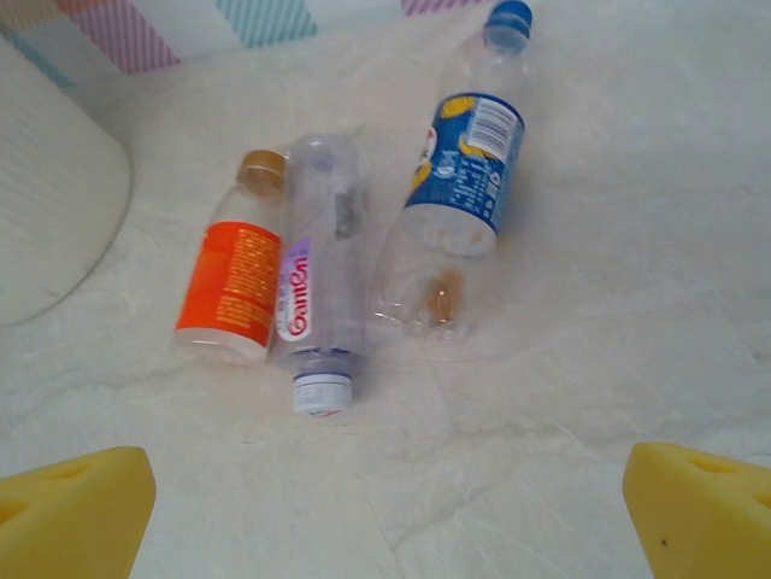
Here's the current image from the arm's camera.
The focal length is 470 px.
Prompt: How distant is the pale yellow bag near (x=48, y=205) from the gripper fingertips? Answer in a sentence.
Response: Distance from the claw tips to the pale yellow bag near (x=48, y=205) is estimated at 40.4 cm.

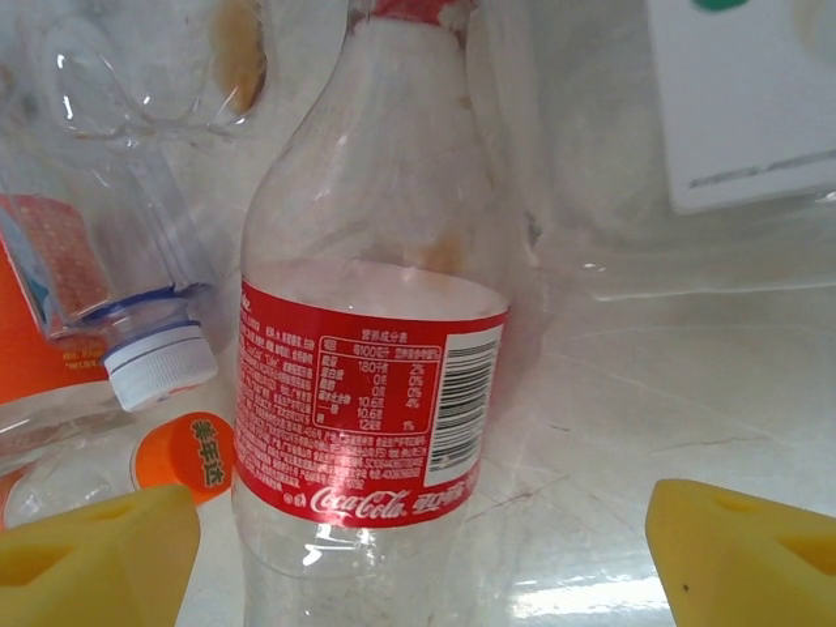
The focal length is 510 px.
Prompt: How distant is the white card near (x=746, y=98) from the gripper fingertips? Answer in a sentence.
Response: Distance from the claw tips to the white card near (x=746, y=98) is estimated at 8.2 cm.

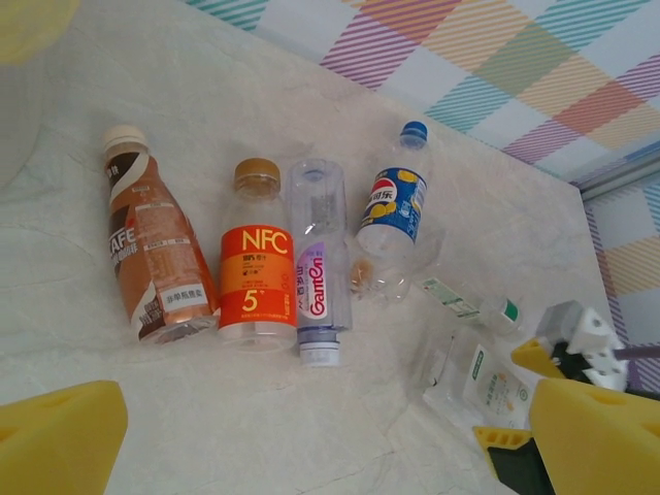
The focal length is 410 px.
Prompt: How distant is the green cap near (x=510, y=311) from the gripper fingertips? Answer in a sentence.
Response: Distance from the claw tips to the green cap near (x=510, y=311) is estimated at 41.2 cm.

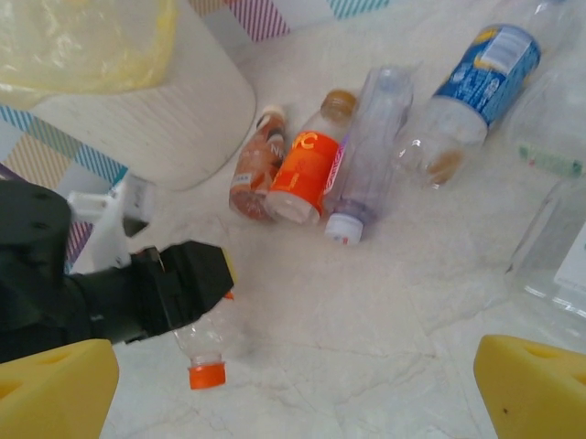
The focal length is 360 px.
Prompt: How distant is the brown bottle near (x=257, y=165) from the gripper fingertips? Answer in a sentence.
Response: Distance from the claw tips to the brown bottle near (x=257, y=165) is estimated at 31.5 cm.

